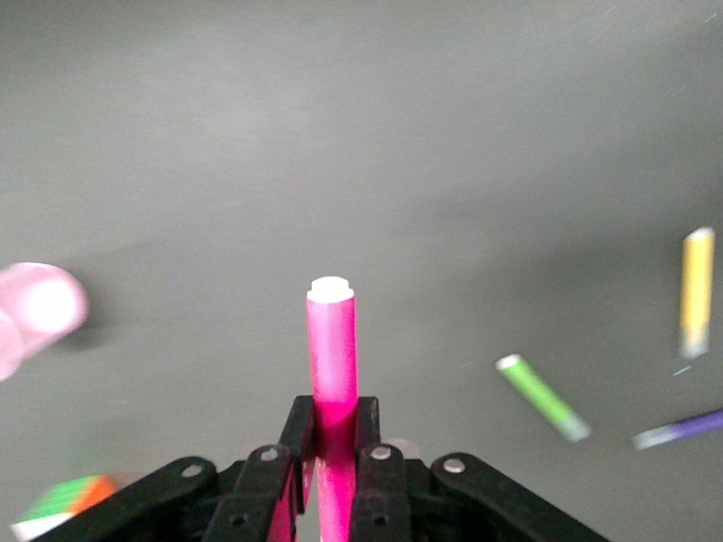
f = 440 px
I'd like to know how much farther the spot at pixel <227, 400> is than the pink marker at <332, 351> from where the camera is. (in inches) Behind the pink marker at <332, 351>, at a greater camera distance, sits the spot at pixel <227, 400>, by 13.8 inches.
The spot at pixel <12, 185> — depth? (in inches) From the lens, the spot at pixel <12, 185> is about 16.9 inches away.
Judging from the image, how far is the spot at pixel <455, 323> from the pink marker at <332, 351>? (in inches) The distance separating the spot at pixel <455, 323> and the pink marker at <332, 351> is roughly 13.0 inches.
Roughly how far is the spot at pixel <389, 494> from the spot at pixel <26, 429> in the actual scene? (in inches) The real-world distance between the spot at pixel <389, 494> and the spot at pixel <26, 429> is approximately 23.6 inches.
Checking: how far is the spot at pixel <88, 486> from the spot at pixel <12, 185>? (in inches) The distance separating the spot at pixel <88, 486> and the spot at pixel <12, 185> is roughly 14.0 inches.
